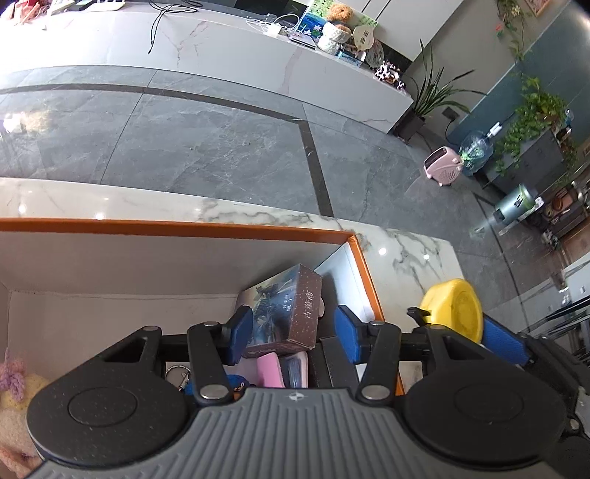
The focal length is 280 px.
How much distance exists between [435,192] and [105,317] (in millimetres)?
1747

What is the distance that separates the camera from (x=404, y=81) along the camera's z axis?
1.46 metres

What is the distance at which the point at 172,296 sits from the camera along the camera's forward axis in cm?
22.4

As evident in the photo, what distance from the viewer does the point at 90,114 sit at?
74.6 cm

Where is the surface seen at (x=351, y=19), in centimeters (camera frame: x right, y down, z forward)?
(30.5, -123.9, 109.9)

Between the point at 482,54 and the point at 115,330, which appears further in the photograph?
the point at 482,54

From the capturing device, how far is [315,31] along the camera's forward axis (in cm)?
116.8

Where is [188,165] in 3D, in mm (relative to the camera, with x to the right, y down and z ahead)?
(-351, -264, 828)

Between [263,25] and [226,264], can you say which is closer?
[226,264]

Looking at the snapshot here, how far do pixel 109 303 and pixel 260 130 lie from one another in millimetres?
1030

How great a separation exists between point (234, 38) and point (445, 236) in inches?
57.72

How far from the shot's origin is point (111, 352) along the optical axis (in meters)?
0.07

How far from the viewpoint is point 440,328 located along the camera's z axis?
0.09 metres

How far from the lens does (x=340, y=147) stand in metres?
1.28

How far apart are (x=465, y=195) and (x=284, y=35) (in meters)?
1.67

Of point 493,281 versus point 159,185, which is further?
point 493,281

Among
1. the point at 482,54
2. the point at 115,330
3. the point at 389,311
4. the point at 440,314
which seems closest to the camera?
the point at 440,314

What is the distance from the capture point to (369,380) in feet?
0.21

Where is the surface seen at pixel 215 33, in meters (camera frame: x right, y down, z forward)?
(-0.367, -0.979, 0.943)

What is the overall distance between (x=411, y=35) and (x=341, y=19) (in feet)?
1.66

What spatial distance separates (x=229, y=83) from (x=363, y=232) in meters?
1.21

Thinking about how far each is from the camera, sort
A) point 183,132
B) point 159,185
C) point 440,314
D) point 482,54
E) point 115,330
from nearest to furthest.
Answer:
point 440,314 → point 115,330 → point 159,185 → point 183,132 → point 482,54

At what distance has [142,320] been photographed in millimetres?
204
